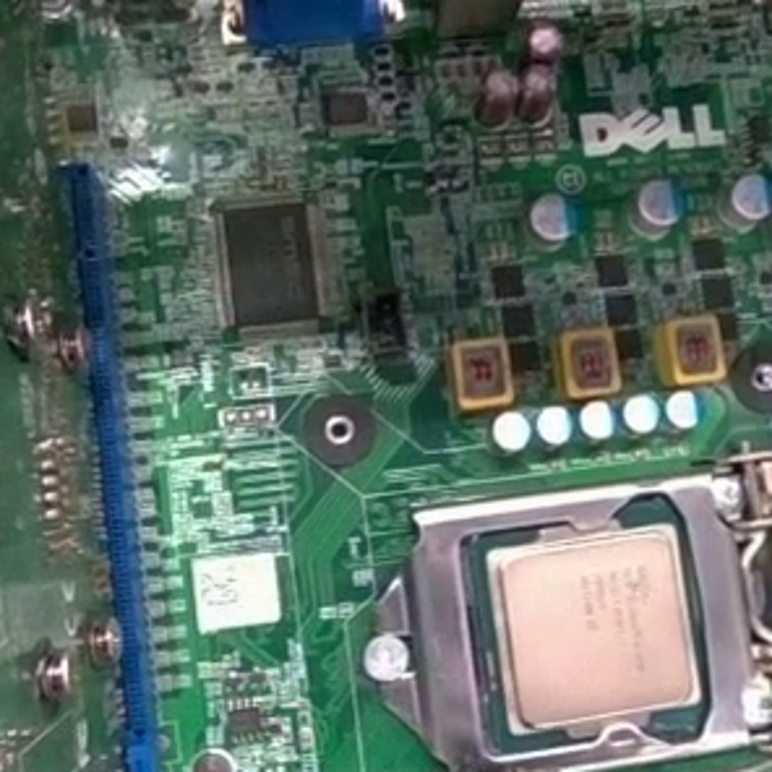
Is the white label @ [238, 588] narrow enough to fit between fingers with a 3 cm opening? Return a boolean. true
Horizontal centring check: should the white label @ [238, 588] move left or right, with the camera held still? right
